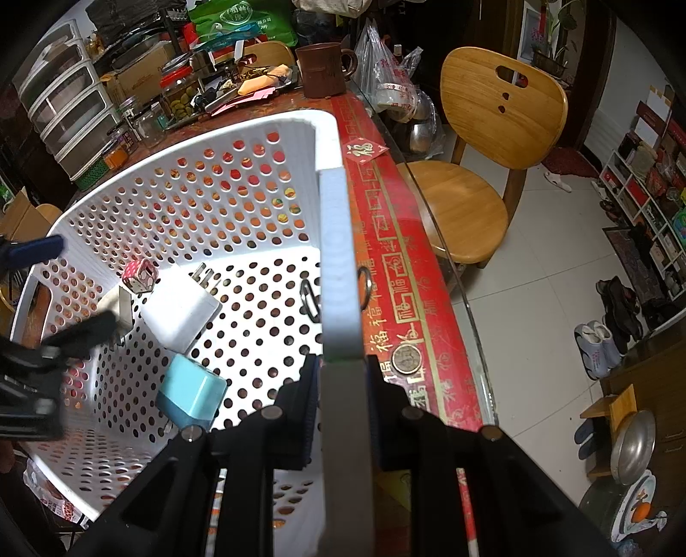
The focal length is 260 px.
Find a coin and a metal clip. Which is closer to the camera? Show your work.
Coin: at (407, 359), depth ≈ 18.5 cm
Metal clip: at (311, 298), depth ≈ 22.0 cm
Comparison: 18.5 < 22.0
Closer: coin
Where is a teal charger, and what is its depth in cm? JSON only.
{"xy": [193, 394], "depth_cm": 17.1}
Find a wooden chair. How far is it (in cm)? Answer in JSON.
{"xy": [493, 129], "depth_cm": 63.6}
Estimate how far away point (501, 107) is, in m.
0.57
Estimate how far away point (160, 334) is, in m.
0.19
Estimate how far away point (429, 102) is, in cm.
82.8
